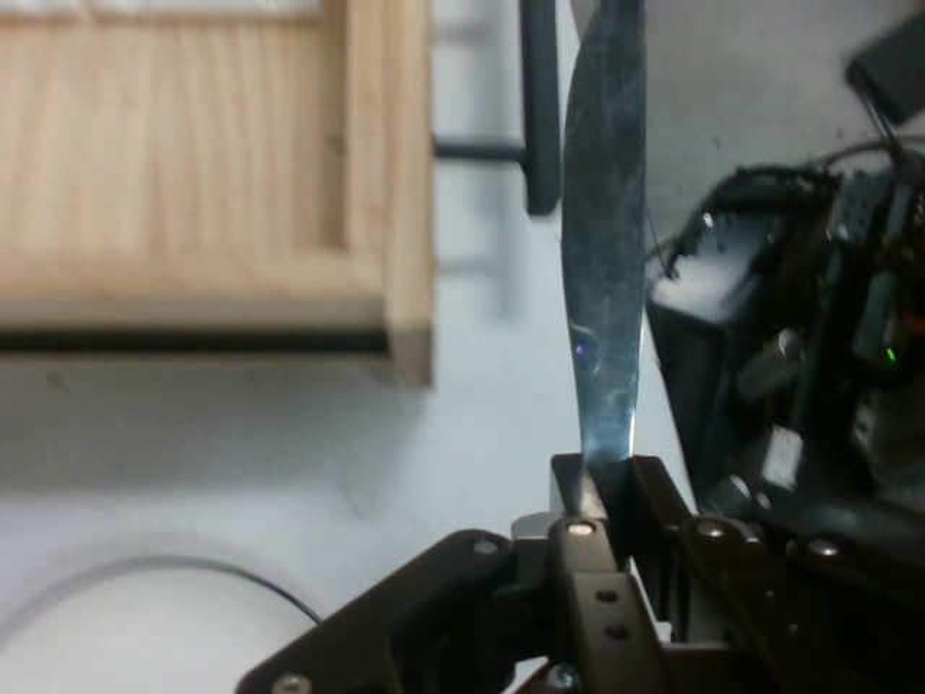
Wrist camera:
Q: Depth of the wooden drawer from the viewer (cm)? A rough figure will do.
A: Around 42 centimeters
